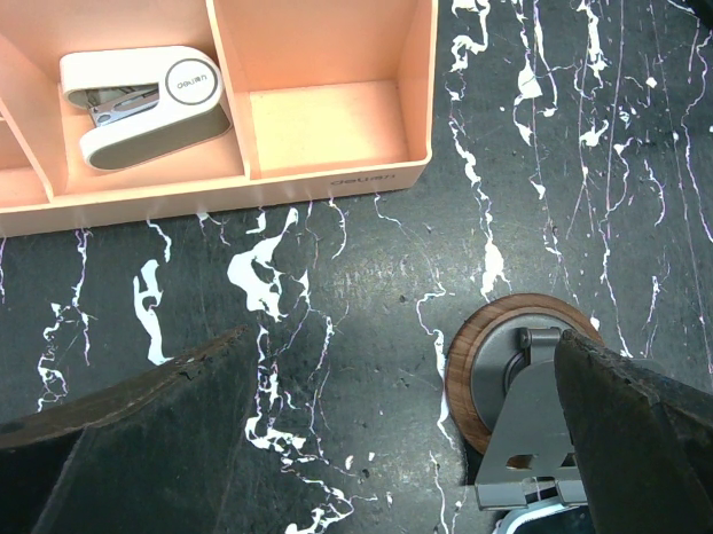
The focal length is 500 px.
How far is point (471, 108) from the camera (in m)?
0.281
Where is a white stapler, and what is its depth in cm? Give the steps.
Position in the image: (147, 91)
Edge pixels: (90, 112), (223, 87)
Size in the image = sqrt((223 - 90)^2 + (112 - 87)^2) = 135 px
Actual size: about 5.7 cm
Distance = focal length * actual size / size in the image = 500 * 5.7 / 135 = 21.1 cm
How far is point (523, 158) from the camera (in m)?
0.284
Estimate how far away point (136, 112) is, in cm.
20.4
